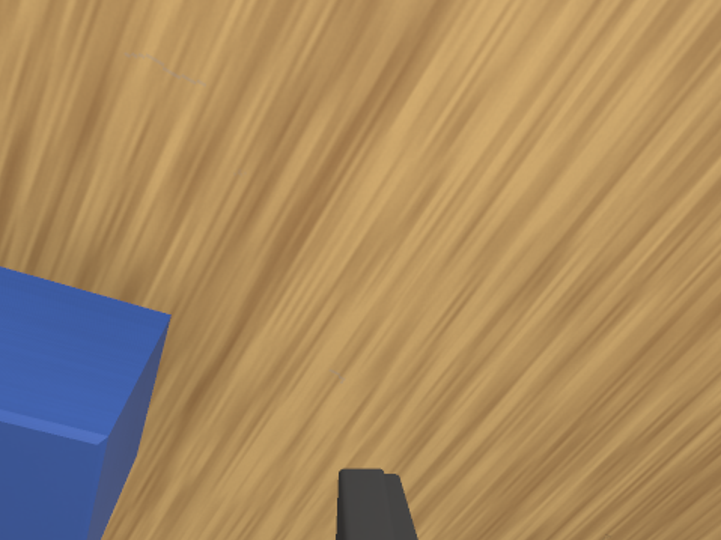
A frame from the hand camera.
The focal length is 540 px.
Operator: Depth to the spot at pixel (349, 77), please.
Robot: 11.2 cm
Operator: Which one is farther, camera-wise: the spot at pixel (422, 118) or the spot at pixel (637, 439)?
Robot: the spot at pixel (637, 439)
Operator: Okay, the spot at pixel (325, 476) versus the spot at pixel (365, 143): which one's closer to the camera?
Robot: the spot at pixel (365, 143)
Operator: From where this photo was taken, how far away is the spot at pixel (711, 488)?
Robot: 16.5 cm
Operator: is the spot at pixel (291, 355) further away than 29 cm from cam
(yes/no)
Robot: no
